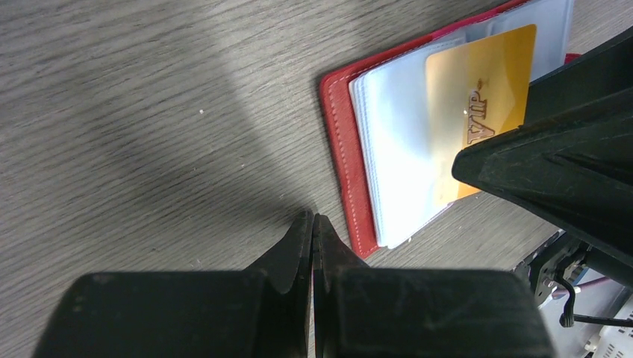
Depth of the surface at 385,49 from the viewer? 0.136 meters
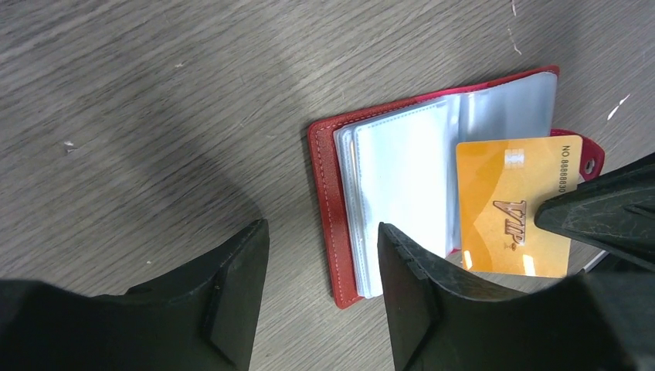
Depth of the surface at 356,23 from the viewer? 0.138 meters
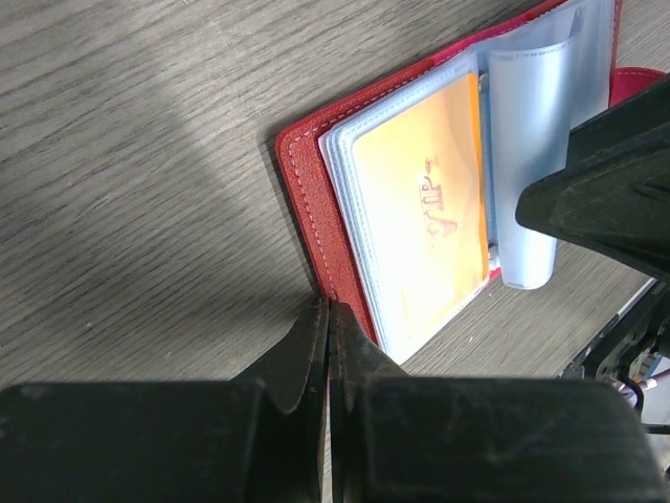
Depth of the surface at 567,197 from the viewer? 0.140 meters
